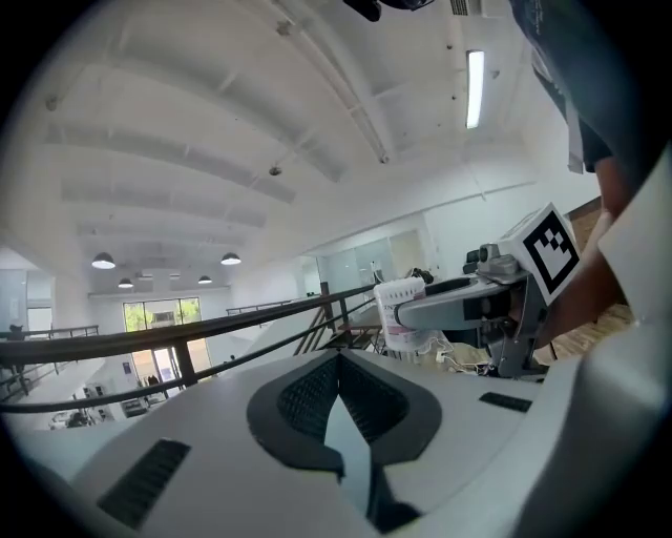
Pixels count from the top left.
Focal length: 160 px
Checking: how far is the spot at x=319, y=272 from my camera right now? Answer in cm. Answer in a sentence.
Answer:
From the viewpoint of this photo, the spot at x=319, y=272 is 550.6 cm away.
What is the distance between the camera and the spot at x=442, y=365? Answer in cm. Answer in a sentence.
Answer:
The range from the camera to the spot at x=442, y=365 is 148.4 cm.
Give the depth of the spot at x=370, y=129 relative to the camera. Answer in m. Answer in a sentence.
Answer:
Looking through the camera, the spot at x=370, y=129 is about 1.961 m away.
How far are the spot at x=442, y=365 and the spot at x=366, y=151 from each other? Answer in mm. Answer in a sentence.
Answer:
From the spot at x=442, y=365 to the spot at x=366, y=151 it is 3696 mm.
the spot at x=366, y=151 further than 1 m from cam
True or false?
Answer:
True
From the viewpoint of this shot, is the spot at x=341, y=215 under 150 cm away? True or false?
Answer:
False
